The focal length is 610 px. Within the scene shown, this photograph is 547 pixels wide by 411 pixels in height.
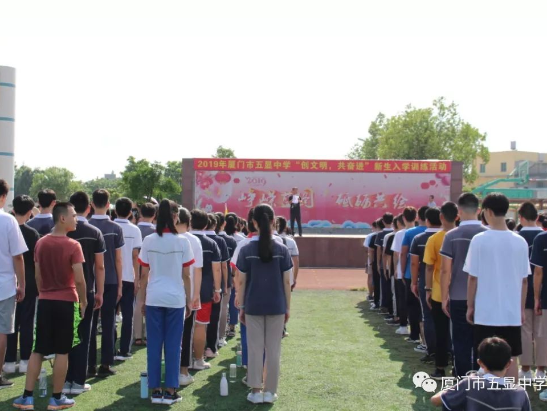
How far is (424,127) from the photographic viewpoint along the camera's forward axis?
56.9 meters

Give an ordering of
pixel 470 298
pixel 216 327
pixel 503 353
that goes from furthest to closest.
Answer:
pixel 216 327, pixel 470 298, pixel 503 353

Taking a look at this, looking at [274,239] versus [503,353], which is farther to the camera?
[274,239]

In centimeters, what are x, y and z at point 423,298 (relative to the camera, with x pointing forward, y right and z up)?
(780, 191, -119)

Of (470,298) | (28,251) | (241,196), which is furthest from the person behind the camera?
(241,196)

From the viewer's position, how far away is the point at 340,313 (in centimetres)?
1245

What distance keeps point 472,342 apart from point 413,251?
74.4 inches

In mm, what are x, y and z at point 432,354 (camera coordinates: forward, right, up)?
(8094, 2102, -1974)

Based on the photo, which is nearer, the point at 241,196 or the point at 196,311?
the point at 196,311

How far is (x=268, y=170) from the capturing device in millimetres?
29580

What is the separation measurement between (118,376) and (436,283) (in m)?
3.73

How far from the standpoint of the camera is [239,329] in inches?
427

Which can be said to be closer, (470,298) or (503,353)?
(503,353)

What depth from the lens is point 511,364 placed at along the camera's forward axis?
516 cm

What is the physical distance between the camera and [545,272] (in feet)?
19.9

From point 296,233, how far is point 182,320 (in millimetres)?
20547

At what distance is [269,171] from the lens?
97.2 ft

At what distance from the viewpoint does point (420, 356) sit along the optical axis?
8429mm

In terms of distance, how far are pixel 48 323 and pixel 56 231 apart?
833mm

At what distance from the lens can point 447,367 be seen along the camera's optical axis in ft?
25.2

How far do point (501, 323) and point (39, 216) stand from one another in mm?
5074

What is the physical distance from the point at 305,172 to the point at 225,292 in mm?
22076

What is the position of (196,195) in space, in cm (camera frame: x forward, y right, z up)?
(2872, -364, 47)
